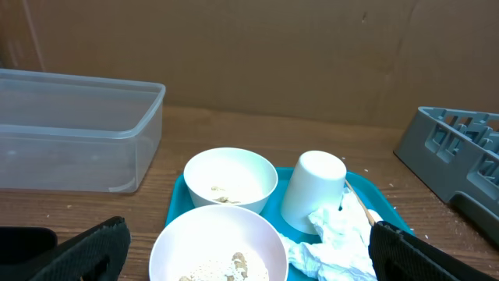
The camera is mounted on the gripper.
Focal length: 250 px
If the gripper swept sideways toward the white cup, which of its sides, left or right, would the gripper reach first, as seen from the camera? Format: JSON

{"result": "left"}

With a left-right mirroring error, which side of the gripper would the white cup show up on in the camera image, right or left? Format: JSON

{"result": "left"}

